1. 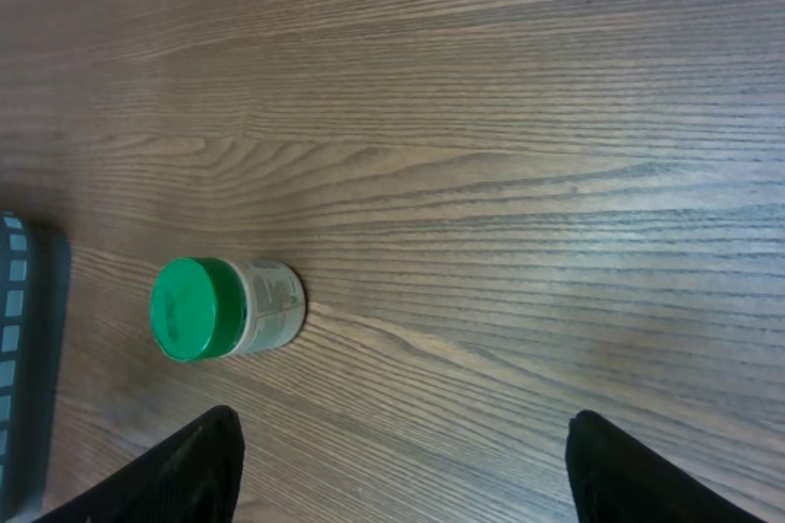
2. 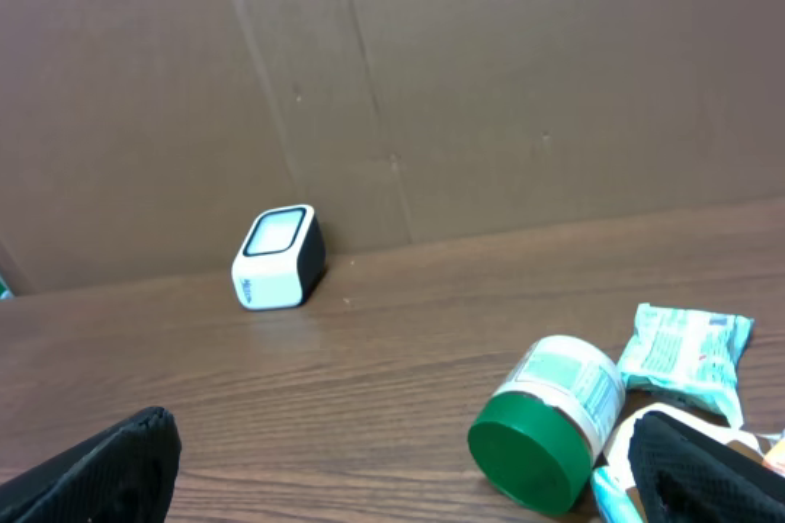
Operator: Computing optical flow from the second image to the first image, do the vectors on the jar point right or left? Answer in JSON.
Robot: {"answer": "left"}
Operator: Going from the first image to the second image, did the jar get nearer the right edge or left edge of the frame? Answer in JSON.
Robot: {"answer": "right edge"}
